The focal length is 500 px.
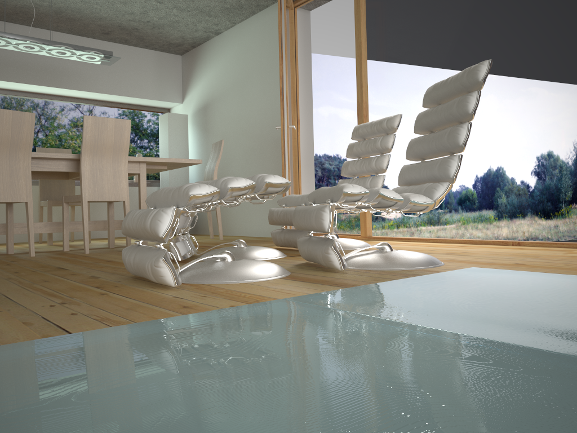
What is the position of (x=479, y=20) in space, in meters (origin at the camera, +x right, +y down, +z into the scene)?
(1.37, -1.30, 3.60)

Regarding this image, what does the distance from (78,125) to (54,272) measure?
14.5 feet

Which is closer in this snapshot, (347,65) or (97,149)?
(97,149)

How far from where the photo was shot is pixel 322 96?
64.6ft

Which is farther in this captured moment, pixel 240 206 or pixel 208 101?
pixel 208 101

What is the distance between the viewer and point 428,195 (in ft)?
7.59

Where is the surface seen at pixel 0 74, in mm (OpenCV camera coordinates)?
(-3162, -1399, 5490)

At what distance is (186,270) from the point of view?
208 centimetres

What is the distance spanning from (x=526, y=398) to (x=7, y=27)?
250 inches

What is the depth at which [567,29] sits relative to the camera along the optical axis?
3.14m

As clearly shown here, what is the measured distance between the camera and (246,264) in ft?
6.93

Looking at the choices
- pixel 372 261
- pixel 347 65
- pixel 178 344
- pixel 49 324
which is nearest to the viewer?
pixel 178 344

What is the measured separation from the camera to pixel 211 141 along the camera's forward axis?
6.28 meters

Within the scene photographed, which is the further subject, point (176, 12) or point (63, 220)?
point (176, 12)

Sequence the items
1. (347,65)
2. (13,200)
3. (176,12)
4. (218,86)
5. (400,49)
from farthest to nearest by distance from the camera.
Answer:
1. (347,65)
2. (218,86)
3. (176,12)
4. (400,49)
5. (13,200)

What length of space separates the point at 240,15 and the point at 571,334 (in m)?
5.17

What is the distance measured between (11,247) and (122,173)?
1.01m

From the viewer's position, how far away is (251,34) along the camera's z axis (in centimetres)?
556

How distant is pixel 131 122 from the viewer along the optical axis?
6.85 meters

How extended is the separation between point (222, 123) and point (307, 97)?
4.03 feet

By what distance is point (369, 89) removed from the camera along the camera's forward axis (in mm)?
4421

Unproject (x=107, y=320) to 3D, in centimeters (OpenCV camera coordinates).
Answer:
(-48, 31, 132)

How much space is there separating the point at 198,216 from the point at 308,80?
92.4 inches
